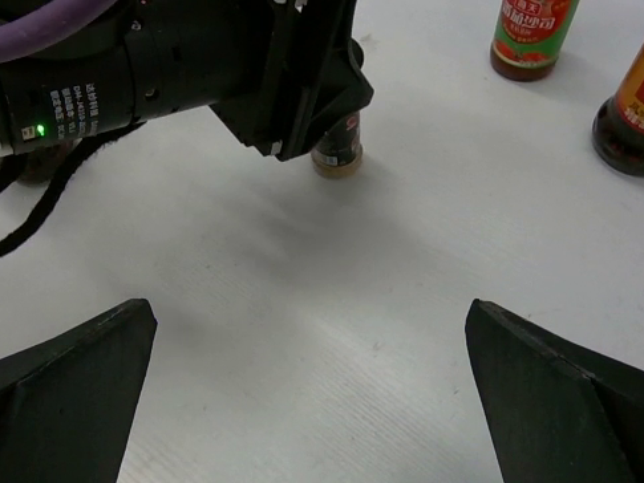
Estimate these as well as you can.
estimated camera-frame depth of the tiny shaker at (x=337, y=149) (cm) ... 35.6
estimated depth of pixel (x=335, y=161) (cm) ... 37.0
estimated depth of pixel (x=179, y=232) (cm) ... 38.0
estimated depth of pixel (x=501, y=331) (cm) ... 12.2
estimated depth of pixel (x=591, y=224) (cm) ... 35.5
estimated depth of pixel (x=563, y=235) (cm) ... 35.3
